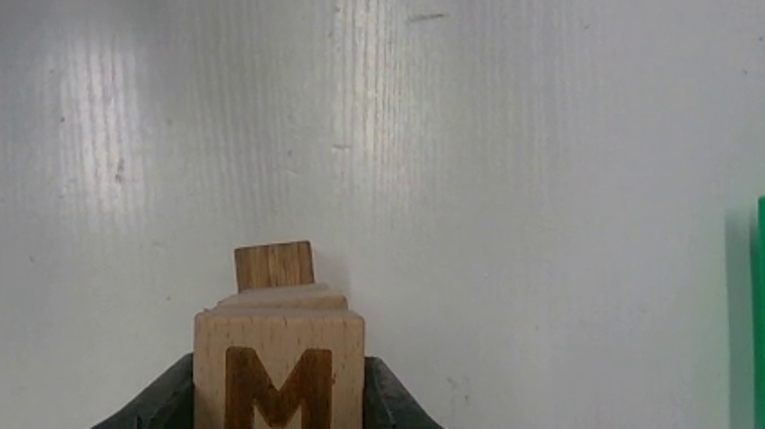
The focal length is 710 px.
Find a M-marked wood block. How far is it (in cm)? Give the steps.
Location: (276, 368)
Endpoints: (195, 395), (361, 395)
Span in pixels = 361 - 195 = 166 px
Real span ~ 2.9 cm
Distance from the camera = focal length * real span / span in pixels = 710 * 2.9 / 166 = 12.4 cm
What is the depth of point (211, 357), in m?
0.12
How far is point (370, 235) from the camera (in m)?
0.32
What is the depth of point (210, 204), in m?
0.32
